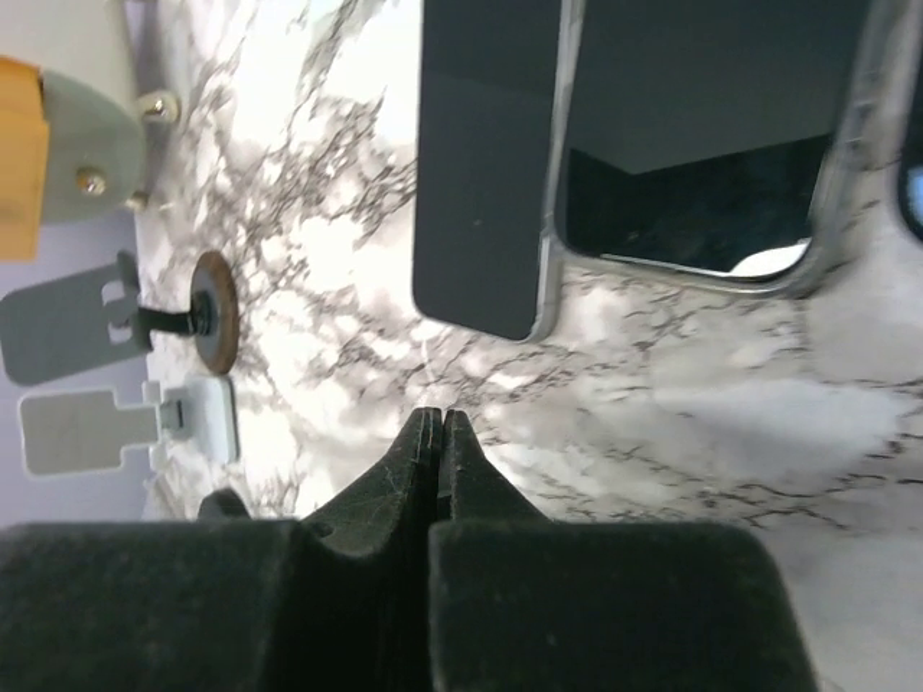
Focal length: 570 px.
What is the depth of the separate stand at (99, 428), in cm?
41.7
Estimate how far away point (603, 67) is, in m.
0.148
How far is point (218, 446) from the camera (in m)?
0.434
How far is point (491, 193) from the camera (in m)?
0.188
